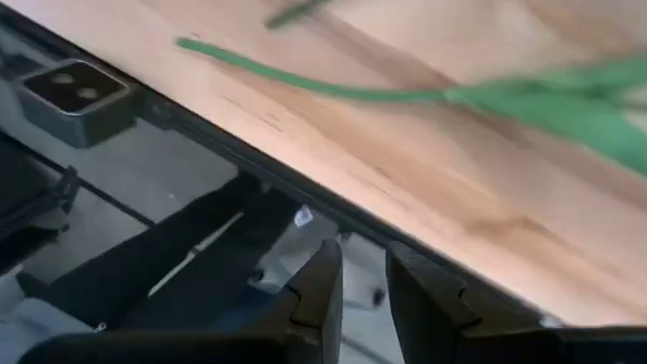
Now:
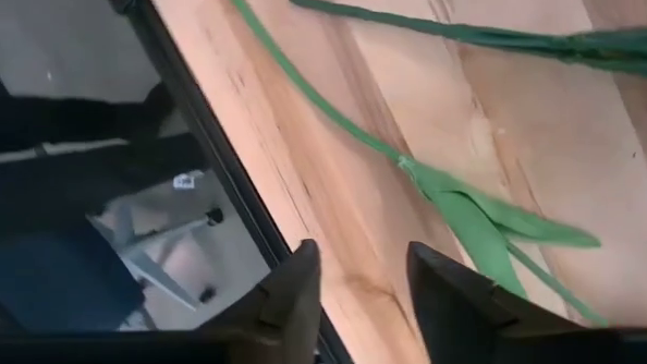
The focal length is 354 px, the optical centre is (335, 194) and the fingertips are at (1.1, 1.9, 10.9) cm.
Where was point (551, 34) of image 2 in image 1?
out of view
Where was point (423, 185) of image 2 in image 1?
[487, 105]
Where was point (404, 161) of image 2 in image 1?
[452, 95]
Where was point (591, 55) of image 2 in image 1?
out of view
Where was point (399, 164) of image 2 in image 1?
[448, 100]
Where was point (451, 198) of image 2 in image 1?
[524, 100]
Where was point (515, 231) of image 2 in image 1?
[620, 83]
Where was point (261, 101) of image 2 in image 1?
[301, 125]
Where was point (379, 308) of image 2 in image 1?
[519, 241]
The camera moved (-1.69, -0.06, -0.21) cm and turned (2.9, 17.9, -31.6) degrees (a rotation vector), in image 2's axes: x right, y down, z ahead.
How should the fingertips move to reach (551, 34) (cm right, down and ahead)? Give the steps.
Same point in image 1: out of view, so can't triangulate
Depth ≈ 14.4 cm
Right of the camera = (x - centre x) * depth / focal length = (551 - 335) * 14.4 / 354 = 8.8 cm
Down from the camera = (y - centre y) * depth / focal length = (34 - 194) * 14.4 / 354 = -6.5 cm
Offset = (right, down, depth) - fingertips = (8.8, -6.5, 14.4) - (1.1, 1.9, 10.9) = (7.7, -8.4, 3.5) cm
Would the fingertips close on that exact spot? no
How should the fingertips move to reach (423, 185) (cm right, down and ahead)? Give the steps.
Same point in image 1: (487, 105)
Lens distortion: small
Without the rotation = (487, 105) rotated by (-2.9, -17.9, 31.6) degrees = (389, 186)
Shift in x = 389 - 423 = -34 px
Pixels from centre = 389 - 335 = 54 px
Depth = (focal length * move right - pixels from centre * move ahead) / shift = (354 * (-1.69) - 54 * (-0.21)) / (-34) = (-598.26 - (-11.34)) / (-34) = -586.92 / (-34) = 17.3 cm
Right of the camera = (x - centre x) * depth / focal length = (423 - 335) * 17.3 / 354 = 4.3 cm
Down from the camera = (y - centre y) * depth / focal length = (185 - 194) * 17.3 / 354 = -0.4 cm
Offset = (right, down, depth) - fingertips = (4.3, -0.4, 17.3) - (1.1, 1.9, 10.9) = (3.2, -2.3, 6.4) cm
Would the fingertips close on that exact spot? no
